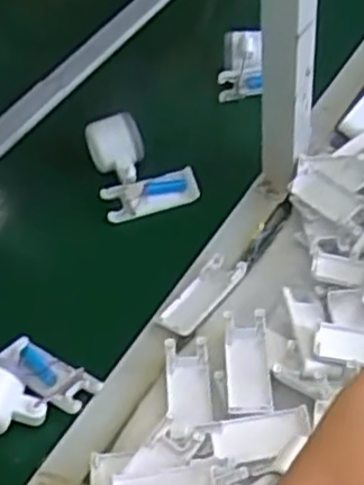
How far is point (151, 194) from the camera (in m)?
0.838
